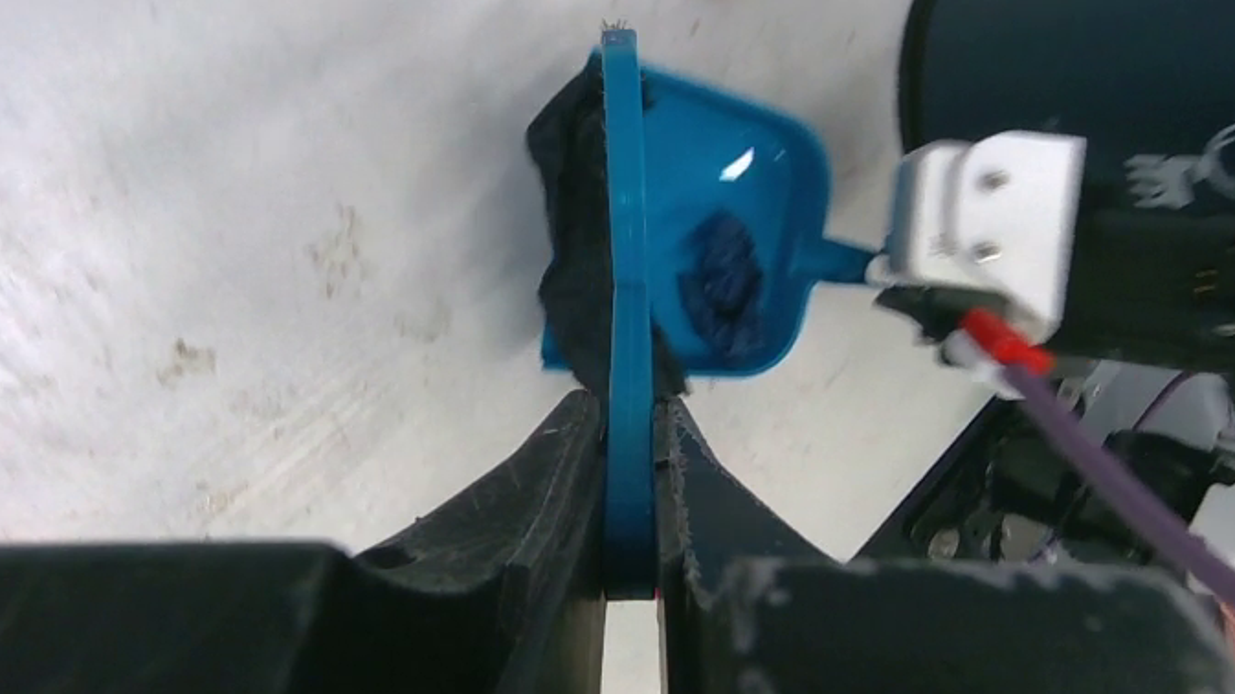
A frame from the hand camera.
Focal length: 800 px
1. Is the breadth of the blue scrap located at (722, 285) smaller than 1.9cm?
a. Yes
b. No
b
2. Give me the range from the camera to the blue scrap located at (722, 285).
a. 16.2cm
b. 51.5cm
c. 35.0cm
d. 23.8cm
c
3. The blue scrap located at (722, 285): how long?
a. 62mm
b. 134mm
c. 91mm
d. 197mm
a
